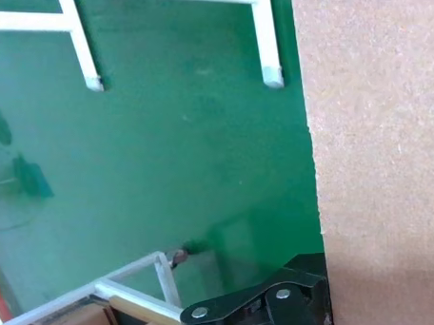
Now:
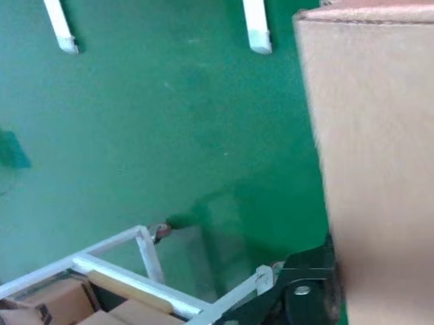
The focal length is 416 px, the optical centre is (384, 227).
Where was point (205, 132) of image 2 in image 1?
[219, 161]
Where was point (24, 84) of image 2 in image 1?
[51, 120]
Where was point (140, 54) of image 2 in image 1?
[159, 91]
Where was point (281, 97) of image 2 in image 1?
[290, 127]
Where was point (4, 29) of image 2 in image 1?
[36, 72]
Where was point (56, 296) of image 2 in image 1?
[80, 320]
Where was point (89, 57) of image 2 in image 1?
[114, 94]
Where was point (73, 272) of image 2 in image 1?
[96, 297]
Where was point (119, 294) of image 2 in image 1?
[139, 318]
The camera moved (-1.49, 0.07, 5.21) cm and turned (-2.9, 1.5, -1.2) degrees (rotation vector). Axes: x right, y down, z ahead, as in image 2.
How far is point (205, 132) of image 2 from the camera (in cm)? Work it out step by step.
In image 1: (219, 161)
Lens distortion: small
Corrected for the turn = (219, 161) rotated by (2.9, -1.5, 1.2) degrees = (206, 135)
Shift in y = 135 - 132 = 3 px, too small to triangulate
Depth by eye ≈ 150.0 cm
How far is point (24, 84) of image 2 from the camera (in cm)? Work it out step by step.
In image 1: (51, 120)
Lens distortion: too large to triangulate
Depth by eye ≈ 193.5 cm
